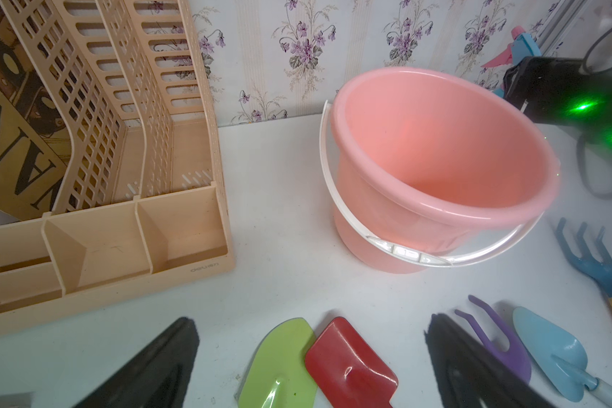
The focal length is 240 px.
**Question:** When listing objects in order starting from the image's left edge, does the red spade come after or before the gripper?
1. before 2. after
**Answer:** 2

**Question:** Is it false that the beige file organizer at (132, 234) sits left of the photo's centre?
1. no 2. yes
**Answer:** 1

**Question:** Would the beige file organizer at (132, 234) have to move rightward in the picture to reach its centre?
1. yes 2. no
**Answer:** 1

